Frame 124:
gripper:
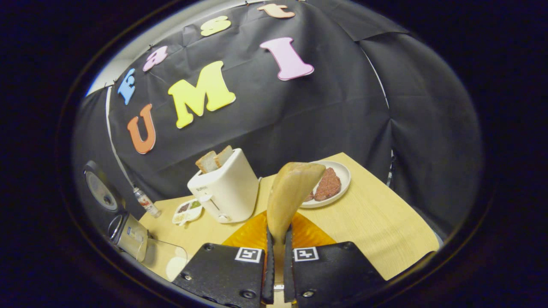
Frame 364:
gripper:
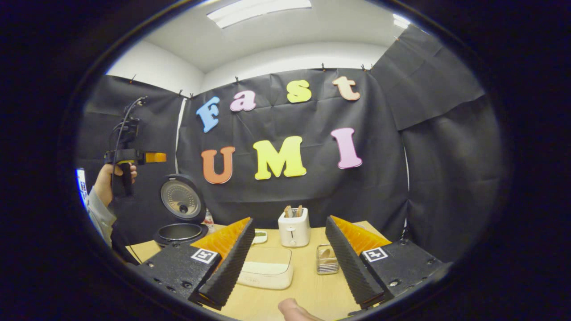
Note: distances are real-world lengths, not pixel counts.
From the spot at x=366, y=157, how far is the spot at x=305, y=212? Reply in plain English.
The distance separating the spot at x=366, y=157 and the spot at x=305, y=212 is roughly 581 millimeters.
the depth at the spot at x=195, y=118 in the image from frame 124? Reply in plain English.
The distance from the camera to the spot at x=195, y=118 in the image from frame 124 is 570 millimeters.
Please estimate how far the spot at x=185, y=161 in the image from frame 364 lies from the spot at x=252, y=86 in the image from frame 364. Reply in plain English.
The vector from the spot at x=185, y=161 in the image from frame 364 to the spot at x=252, y=86 in the image from frame 364 has a length of 945 millimeters.
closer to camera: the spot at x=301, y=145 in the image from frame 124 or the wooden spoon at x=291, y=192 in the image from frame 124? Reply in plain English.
Looking at the spot at x=301, y=145 in the image from frame 124 and the wooden spoon at x=291, y=192 in the image from frame 124, the camera sits closer to the wooden spoon at x=291, y=192 in the image from frame 124.
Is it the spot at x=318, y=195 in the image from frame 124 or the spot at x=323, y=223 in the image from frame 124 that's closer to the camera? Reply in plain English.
Of the spot at x=318, y=195 in the image from frame 124 and the spot at x=323, y=223 in the image from frame 124, nearest the camera position is the spot at x=323, y=223 in the image from frame 124.
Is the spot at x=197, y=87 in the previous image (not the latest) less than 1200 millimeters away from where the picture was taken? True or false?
true
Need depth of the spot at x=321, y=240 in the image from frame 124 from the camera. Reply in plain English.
The spot at x=321, y=240 in the image from frame 124 has a depth from the camera of 80 millimeters.
